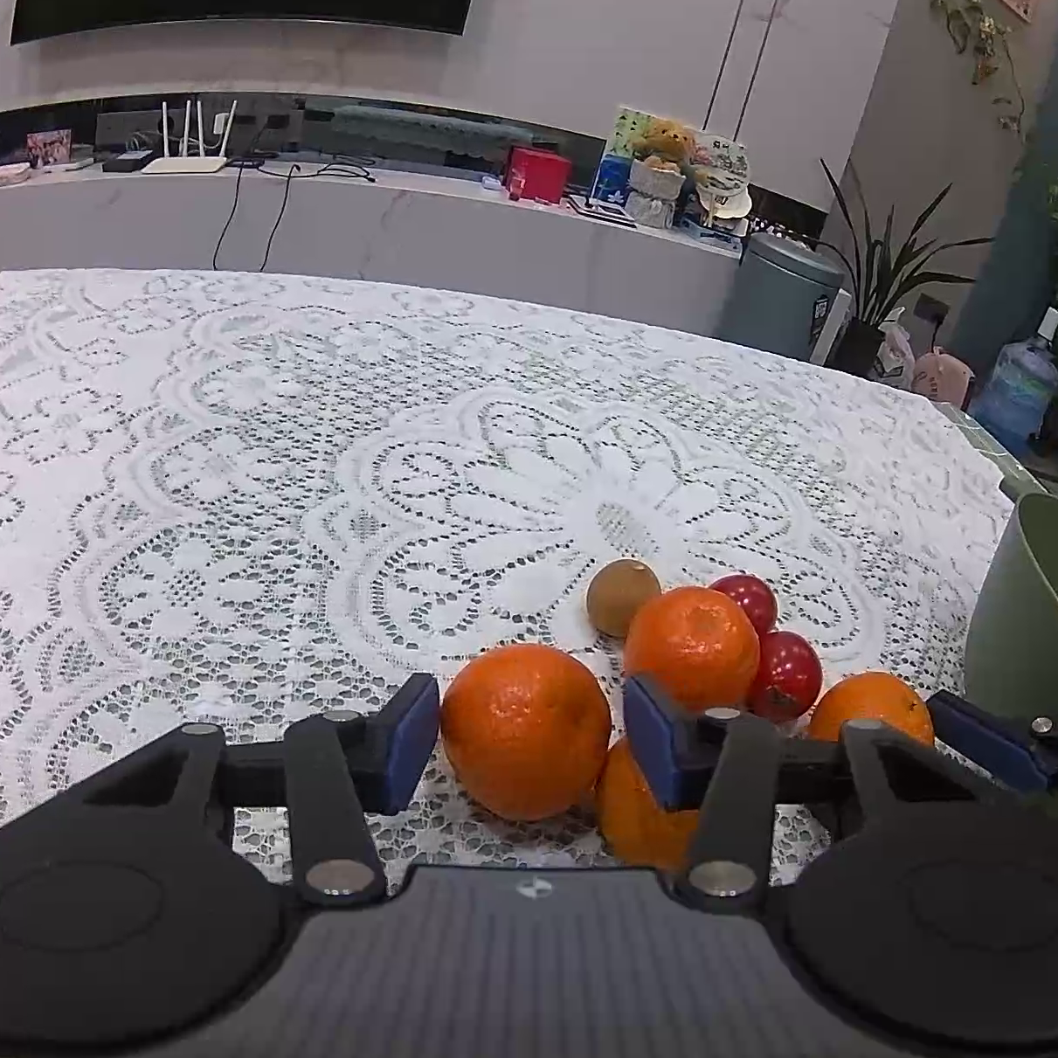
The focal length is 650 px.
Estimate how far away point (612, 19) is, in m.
1.275
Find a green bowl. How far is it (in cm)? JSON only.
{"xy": [1027, 665], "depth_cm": 17.9}
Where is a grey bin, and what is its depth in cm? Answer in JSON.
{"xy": [784, 286], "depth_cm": 134.7}
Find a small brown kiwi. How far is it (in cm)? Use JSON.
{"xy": [625, 585], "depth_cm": 22.2}
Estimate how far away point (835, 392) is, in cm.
51.7
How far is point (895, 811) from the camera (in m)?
0.063
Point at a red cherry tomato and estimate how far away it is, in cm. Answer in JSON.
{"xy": [784, 688], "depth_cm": 19.9}
